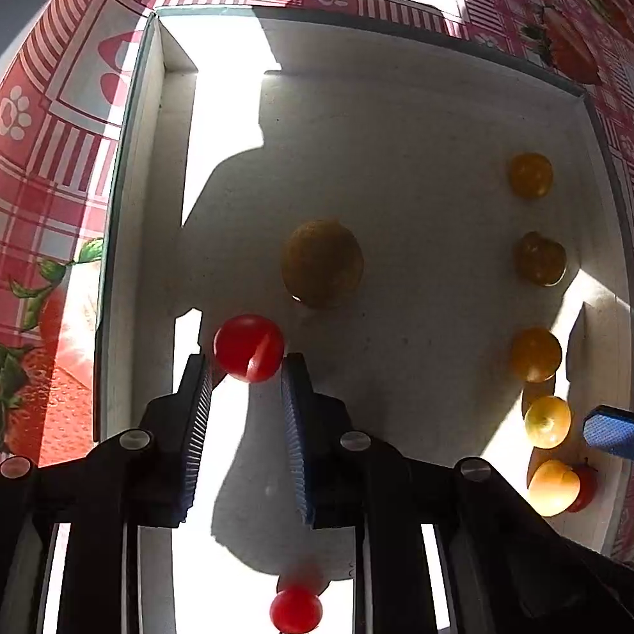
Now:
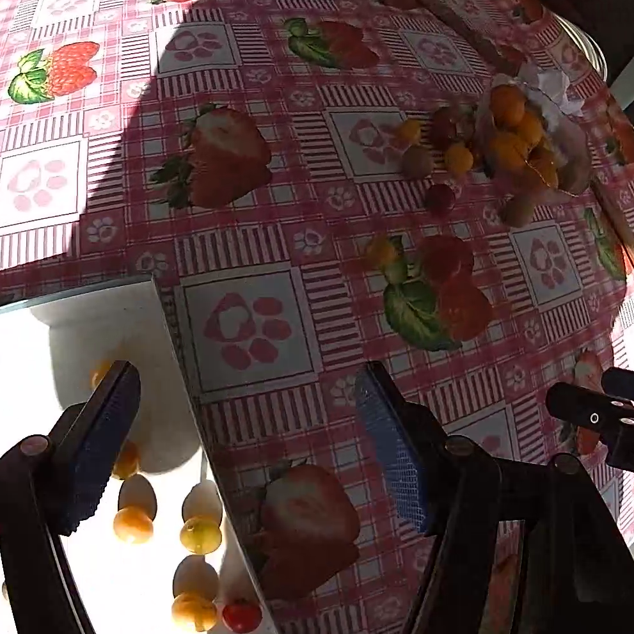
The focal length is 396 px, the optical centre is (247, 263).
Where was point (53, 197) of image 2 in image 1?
out of view
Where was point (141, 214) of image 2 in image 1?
[521, 52]
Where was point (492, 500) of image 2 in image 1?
on the gripper
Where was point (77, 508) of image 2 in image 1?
on the gripper
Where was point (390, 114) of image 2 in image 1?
out of view
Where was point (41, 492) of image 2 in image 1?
on the gripper
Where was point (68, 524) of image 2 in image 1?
on the gripper
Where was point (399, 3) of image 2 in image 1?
out of view
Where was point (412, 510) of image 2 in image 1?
on the gripper
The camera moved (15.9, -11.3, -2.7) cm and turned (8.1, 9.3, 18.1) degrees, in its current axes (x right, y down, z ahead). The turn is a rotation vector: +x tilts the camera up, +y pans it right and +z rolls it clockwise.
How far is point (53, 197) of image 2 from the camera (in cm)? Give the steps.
Match in image 1: out of view, so can't triangulate
Estimated depth: about 24.1 cm
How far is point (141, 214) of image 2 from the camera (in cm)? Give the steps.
Match in image 1: (521, 52)
Lens distortion: too large to triangulate
Estimated depth: about 24.2 cm
